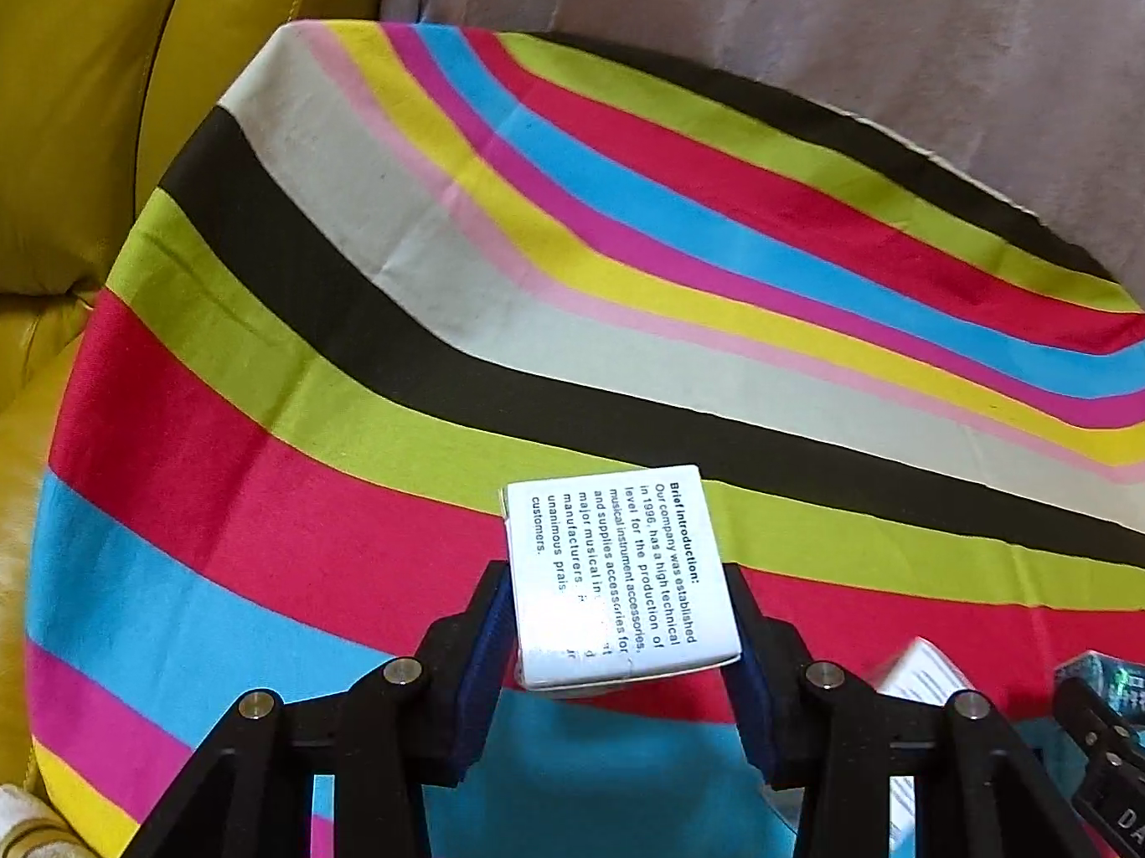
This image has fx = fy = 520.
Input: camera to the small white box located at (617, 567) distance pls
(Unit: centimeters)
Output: Around 8.6 centimetres
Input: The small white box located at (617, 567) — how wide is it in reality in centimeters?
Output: Around 3.6 centimetres
